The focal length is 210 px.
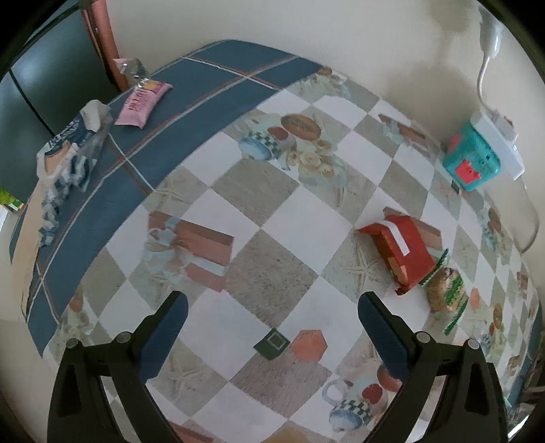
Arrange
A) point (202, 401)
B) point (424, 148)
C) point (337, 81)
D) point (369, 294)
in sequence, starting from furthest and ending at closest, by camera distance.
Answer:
point (337, 81)
point (424, 148)
point (202, 401)
point (369, 294)

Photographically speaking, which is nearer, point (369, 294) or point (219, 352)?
point (369, 294)

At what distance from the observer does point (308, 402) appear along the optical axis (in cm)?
13.7

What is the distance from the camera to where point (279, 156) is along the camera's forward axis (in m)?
0.212

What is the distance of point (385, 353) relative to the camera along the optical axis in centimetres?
7.1

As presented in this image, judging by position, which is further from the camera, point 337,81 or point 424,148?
point 337,81

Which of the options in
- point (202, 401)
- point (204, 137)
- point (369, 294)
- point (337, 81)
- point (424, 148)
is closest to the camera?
point (369, 294)

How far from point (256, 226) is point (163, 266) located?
9.3 cm

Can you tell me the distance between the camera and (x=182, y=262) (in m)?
0.171

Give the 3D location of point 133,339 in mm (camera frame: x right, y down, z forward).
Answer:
(-54, 41, 61)

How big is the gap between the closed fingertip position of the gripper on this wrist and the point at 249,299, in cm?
4.3

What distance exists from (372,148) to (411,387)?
0.259 metres

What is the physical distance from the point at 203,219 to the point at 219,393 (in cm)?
15.7

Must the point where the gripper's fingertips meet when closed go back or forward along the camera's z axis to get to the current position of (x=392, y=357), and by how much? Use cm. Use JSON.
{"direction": "back", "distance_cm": 6.5}

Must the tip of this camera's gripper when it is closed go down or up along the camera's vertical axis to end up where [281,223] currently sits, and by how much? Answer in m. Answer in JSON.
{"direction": "up", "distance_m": 0.044}

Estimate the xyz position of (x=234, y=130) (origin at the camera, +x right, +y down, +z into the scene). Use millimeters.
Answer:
(-44, -121, 222)

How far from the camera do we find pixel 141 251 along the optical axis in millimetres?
171

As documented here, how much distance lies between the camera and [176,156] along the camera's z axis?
0.679 ft

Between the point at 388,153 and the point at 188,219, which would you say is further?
the point at 388,153

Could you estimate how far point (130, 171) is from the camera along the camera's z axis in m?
0.198

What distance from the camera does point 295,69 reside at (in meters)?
0.281

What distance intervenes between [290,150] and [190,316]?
0.193 m

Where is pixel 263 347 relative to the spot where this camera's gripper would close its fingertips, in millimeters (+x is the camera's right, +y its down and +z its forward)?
(-6, 58, 23)

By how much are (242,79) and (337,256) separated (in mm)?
297

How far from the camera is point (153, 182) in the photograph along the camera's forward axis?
195mm

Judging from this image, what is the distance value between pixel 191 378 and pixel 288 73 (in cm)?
42.7

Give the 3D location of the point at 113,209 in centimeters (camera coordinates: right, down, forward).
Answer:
(-17.5, -2.7, 18.2)
